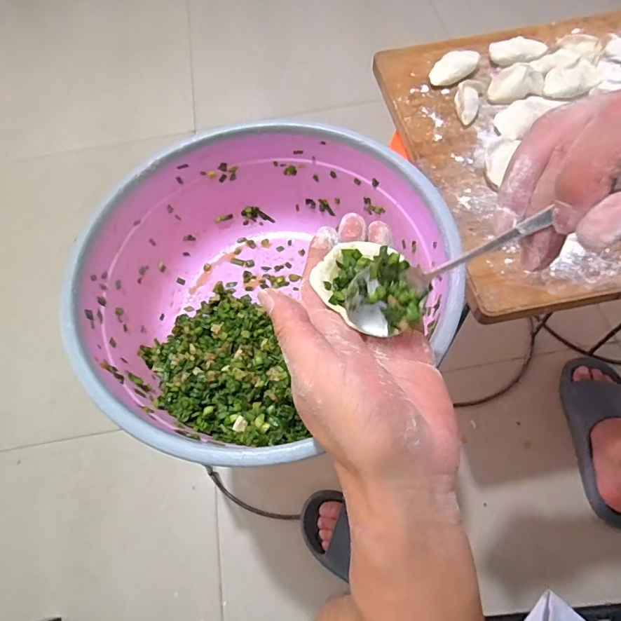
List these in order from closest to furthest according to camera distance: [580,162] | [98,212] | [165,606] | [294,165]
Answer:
1. [580,162]
2. [98,212]
3. [294,165]
4. [165,606]

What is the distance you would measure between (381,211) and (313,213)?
0.268 feet

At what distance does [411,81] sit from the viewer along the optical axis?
53.5 centimetres

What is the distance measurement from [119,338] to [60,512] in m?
0.568

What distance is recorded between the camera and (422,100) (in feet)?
1.699

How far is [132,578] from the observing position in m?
0.700

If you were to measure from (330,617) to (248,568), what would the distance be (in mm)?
461

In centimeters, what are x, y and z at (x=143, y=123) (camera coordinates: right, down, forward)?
(-49.8, -55.9, 130.4)

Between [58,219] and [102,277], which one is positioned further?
[58,219]

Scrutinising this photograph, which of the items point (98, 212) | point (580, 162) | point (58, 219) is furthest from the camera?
point (58, 219)

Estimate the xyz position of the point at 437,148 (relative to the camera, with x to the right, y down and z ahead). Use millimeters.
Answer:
(140, -179, 482)

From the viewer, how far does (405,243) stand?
0.387m

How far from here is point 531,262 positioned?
20.0cm

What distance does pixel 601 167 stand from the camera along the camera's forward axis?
0.515 ft

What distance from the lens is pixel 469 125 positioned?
0.491m

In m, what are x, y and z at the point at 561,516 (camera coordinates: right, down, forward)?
(0.411, 0.339, 0.718)

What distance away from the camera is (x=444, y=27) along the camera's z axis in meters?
1.746

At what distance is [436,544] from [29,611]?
774 mm

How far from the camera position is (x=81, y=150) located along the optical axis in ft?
4.034

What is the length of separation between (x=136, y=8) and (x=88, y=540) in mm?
1846

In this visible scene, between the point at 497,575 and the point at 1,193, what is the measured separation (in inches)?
56.20

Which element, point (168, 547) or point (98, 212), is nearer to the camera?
point (98, 212)

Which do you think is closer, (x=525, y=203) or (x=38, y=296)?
(x=525, y=203)
